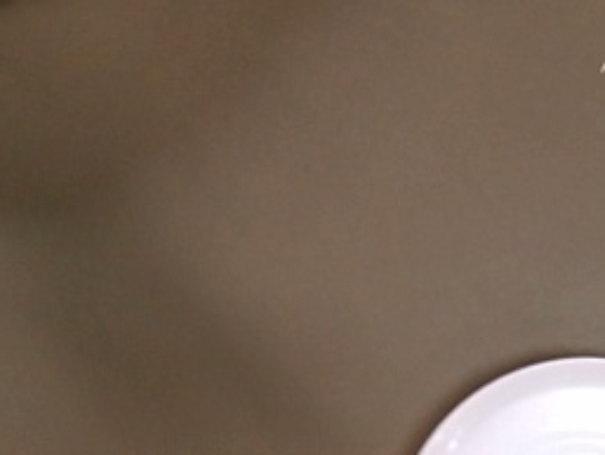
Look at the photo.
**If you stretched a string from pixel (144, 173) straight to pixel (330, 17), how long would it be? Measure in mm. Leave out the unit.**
120

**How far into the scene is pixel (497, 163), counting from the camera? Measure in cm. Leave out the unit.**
45.1

